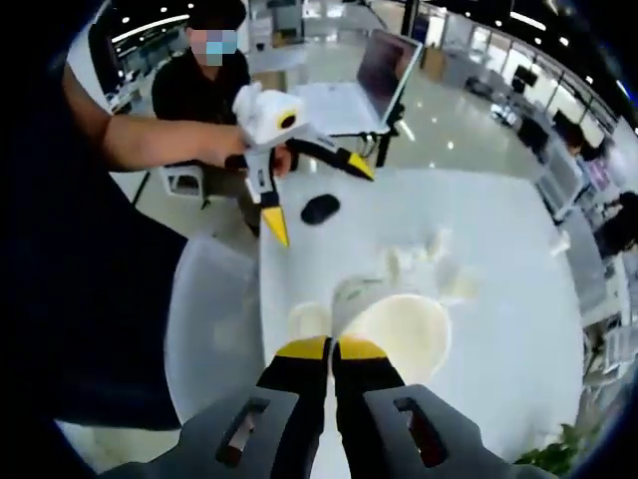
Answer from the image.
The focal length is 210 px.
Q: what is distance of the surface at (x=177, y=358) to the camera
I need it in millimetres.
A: roughly 226 millimetres
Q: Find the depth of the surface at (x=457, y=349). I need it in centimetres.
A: roughly 35.8 centimetres
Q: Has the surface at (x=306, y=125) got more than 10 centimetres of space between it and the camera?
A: yes
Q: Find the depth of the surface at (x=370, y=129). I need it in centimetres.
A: roughly 44.3 centimetres
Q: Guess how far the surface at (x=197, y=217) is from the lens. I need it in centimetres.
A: roughly 134.8 centimetres
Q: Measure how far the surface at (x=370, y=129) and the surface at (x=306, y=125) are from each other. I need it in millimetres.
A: roughly 255 millimetres
